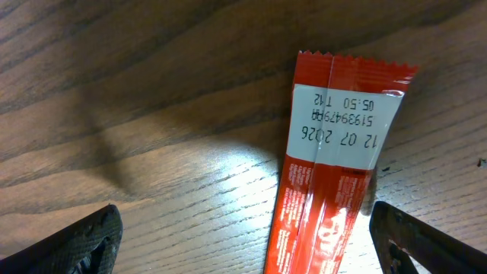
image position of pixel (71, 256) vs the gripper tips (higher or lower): lower
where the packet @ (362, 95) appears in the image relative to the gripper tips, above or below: above
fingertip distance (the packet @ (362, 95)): 6.3 cm
